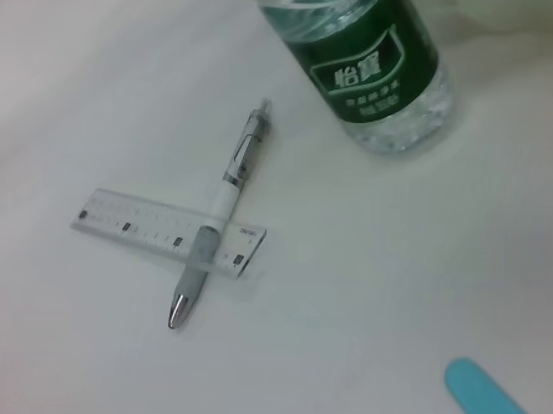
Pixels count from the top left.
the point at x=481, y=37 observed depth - 399 mm.
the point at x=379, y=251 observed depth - 346 mm.
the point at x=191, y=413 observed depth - 342 mm.
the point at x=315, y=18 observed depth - 298 mm.
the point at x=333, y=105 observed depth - 346 mm.
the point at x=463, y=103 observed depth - 376 mm.
